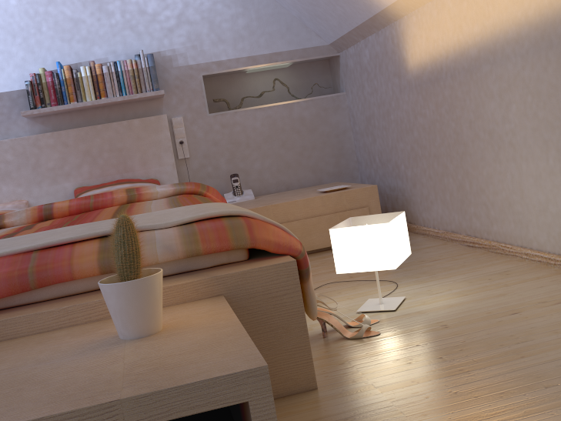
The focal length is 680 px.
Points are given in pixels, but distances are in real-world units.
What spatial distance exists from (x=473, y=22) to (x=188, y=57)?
7.45 feet

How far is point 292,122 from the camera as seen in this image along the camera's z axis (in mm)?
4889

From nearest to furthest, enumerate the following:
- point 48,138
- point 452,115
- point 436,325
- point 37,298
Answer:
point 37,298 < point 436,325 < point 452,115 < point 48,138

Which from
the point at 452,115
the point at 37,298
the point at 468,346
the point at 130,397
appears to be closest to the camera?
the point at 130,397

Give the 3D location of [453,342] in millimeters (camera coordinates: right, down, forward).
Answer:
(517, 392, 2056)

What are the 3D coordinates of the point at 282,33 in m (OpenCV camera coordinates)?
(0.01, -1.26, 4.83)

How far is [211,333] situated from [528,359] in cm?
90

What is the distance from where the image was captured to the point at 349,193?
159 inches

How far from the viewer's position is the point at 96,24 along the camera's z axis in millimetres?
4571

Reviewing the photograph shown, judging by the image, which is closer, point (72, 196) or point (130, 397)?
point (130, 397)

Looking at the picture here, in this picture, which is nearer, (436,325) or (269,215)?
(436,325)

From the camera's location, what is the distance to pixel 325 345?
7.34 feet

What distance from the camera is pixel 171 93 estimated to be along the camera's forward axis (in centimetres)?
470

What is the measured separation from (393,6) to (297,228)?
1.35m

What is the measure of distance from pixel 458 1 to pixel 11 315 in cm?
238

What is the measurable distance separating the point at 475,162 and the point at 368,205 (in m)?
0.93

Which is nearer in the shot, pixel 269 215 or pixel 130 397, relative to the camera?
pixel 130 397

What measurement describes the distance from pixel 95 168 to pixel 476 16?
2.67 m

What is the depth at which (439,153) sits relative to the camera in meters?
3.61

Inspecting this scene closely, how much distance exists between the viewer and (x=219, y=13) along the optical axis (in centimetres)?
473

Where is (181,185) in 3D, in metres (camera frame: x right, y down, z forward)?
(-0.54, -0.14, 3.71)

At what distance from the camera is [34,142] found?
4445mm

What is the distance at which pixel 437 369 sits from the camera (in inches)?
73.1
